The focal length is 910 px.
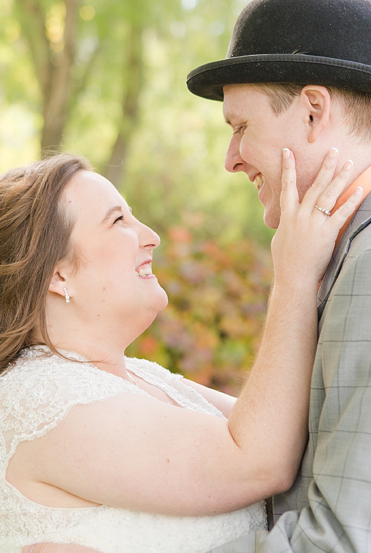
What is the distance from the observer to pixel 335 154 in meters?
2.12

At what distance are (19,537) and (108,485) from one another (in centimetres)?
28

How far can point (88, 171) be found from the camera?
2626 mm

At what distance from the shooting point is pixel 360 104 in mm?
2185

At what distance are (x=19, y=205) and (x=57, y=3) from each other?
296 inches

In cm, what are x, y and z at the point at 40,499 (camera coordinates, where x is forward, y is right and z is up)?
(214, -35, -53)

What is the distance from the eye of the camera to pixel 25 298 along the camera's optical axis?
2421 mm

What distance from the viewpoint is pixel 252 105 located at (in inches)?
89.0

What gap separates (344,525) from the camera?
1.71 metres

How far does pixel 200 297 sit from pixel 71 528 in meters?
4.40

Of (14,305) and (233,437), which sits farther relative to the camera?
(14,305)

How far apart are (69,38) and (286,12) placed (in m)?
7.20

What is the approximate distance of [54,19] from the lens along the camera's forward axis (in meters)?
10.2

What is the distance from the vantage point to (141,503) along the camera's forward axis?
206cm

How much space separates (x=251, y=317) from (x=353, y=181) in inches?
177

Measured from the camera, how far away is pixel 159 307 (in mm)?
2496

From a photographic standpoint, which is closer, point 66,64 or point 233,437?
point 233,437

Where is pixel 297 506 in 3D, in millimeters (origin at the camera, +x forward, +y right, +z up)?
(2002, 253, -519)

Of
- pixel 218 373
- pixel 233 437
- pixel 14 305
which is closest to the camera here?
pixel 233 437

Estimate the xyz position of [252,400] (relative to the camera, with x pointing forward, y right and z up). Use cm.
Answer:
(202, 15, -28)

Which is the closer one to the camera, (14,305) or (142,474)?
(142,474)

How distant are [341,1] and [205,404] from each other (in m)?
1.21

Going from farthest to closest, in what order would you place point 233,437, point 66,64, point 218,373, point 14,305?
point 66,64 > point 218,373 > point 14,305 > point 233,437
